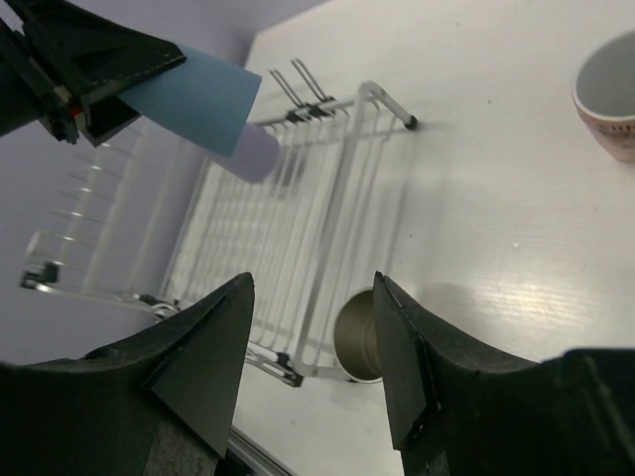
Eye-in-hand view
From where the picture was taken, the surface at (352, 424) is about 0.395 metres away.
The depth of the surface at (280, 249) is 0.557 metres.
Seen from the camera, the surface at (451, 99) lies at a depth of 0.440 metres.
